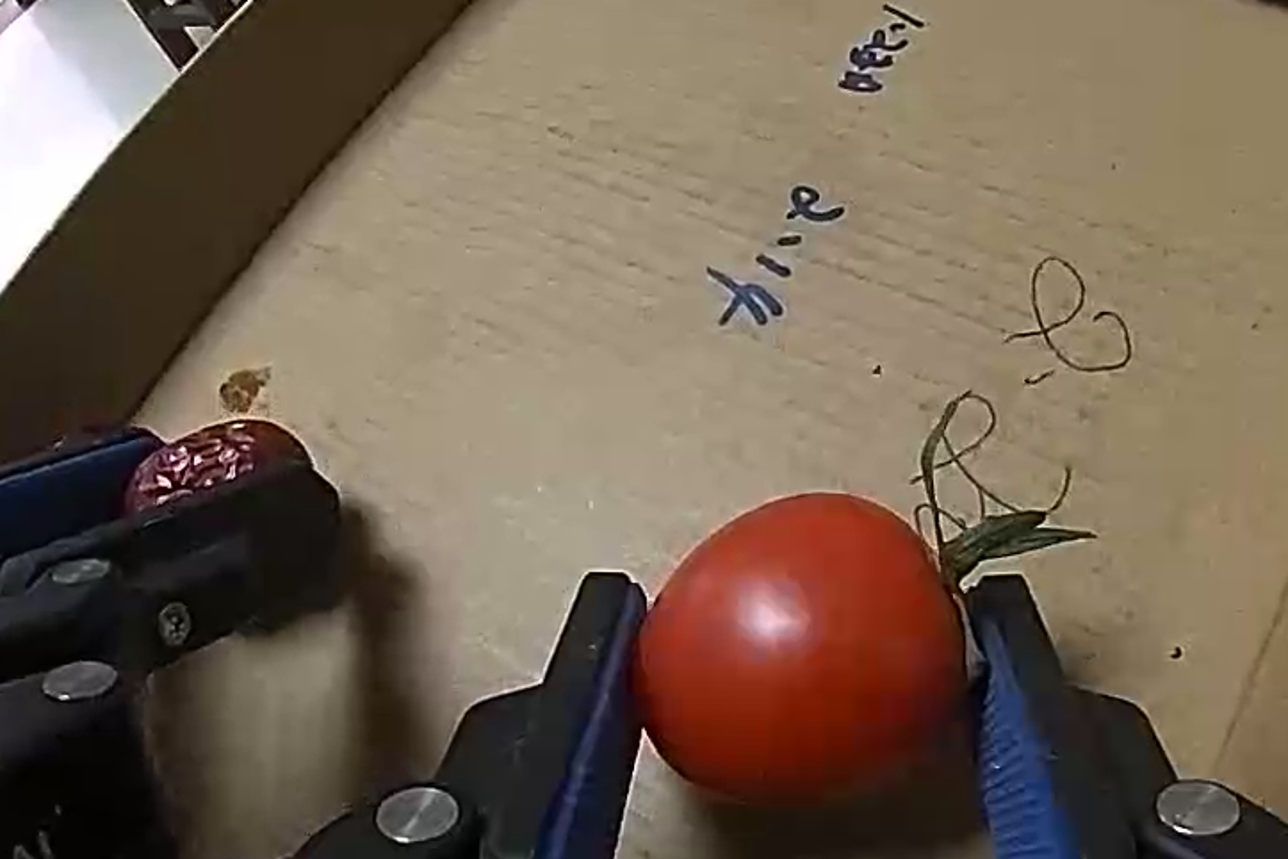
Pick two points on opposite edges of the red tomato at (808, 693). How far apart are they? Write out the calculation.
Physical span ≈ 3.1 cm
Edges: (766, 504), (832, 799)
Apparent span = √((832 − 766)² + (799 − 504)²) = 302 px
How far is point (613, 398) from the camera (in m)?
0.162
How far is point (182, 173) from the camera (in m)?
0.185
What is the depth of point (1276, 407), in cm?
14.2
